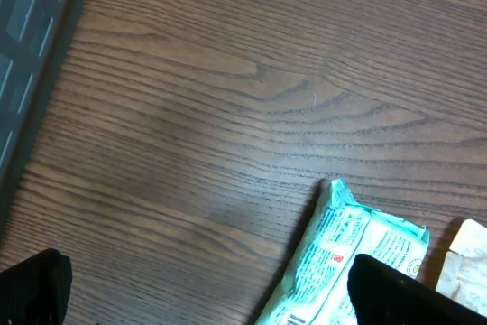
**How close are the fingertips to the teal packet seen at 351,229, distance-wise? In cm, please. Digits only.**
12.7

